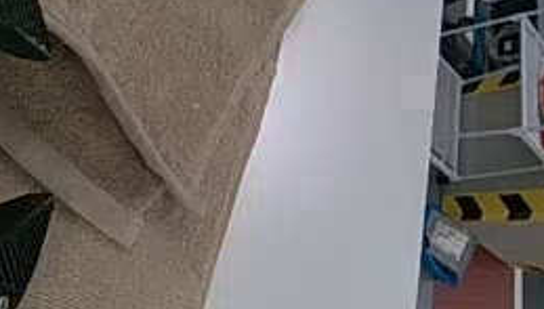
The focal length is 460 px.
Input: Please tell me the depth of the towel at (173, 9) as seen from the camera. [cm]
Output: ~25.8 cm
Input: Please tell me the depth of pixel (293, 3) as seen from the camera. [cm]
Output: ~33.3 cm
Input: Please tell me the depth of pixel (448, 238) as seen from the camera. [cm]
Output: ~202.8 cm
